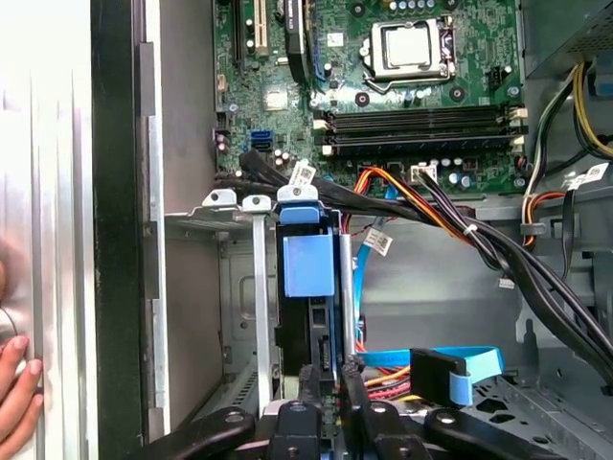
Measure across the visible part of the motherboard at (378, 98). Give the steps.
Actual size ≈ 24.4 cm
Edges: (216, 98), (522, 98)
Size in pixels = 522 - 216 = 306 px
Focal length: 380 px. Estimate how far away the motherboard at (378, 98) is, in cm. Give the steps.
Distance = focal length · actual size / size in pixels = 380 · 24.4 / 306 = 30.3 cm
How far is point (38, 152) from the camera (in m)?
0.341
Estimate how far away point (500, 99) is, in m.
0.296
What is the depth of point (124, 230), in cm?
15.0
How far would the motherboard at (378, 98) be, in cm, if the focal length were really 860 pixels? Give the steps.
Distance = focal length · actual size / size in pixels = 860 · 24.4 / 306 = 68.6 cm
